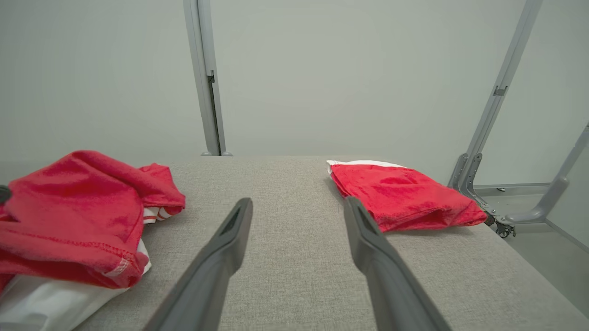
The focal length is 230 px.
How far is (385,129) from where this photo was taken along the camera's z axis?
85.0cm

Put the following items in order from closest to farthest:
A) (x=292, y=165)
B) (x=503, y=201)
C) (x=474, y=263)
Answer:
1. (x=474, y=263)
2. (x=292, y=165)
3. (x=503, y=201)

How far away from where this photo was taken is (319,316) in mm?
181

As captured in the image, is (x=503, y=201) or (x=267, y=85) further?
(x=503, y=201)

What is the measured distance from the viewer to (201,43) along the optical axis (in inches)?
27.07

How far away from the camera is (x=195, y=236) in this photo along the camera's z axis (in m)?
0.247

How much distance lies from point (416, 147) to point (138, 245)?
941mm

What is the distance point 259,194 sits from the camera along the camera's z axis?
332mm

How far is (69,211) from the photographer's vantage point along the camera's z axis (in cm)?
17.5

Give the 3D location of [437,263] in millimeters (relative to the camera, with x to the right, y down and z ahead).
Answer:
(157, 107, 239)

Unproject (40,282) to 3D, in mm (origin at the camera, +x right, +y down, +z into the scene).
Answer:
(-178, 81, 143)

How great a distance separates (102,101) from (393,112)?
961mm

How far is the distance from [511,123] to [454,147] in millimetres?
234

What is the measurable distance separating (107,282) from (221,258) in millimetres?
159

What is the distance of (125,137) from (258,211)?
725 millimetres

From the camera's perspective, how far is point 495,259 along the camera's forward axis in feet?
0.823

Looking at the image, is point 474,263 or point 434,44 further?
point 434,44

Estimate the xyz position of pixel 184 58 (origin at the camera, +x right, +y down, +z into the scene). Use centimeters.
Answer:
(-32.4, -31.5, 69.3)

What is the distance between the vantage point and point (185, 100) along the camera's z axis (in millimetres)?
742

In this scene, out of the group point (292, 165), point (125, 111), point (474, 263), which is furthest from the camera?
point (125, 111)

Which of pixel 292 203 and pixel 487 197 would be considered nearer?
pixel 292 203

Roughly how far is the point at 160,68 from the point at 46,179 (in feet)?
2.022

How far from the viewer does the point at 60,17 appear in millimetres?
614
